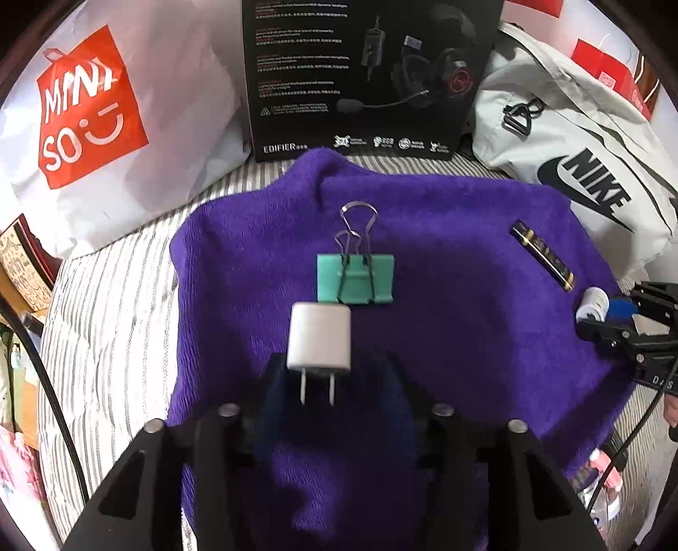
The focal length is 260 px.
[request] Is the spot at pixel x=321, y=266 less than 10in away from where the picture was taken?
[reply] yes
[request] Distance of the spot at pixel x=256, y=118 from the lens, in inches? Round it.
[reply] The camera is 7in from the spot at pixel x=256, y=118.
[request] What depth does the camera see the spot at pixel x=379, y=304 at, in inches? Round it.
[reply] Close to 6in.
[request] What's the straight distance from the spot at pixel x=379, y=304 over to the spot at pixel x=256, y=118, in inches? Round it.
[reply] Just about 7in.
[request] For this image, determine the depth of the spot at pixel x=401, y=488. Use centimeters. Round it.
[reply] Roughly 10cm.
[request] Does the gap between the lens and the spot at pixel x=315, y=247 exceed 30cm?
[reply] no
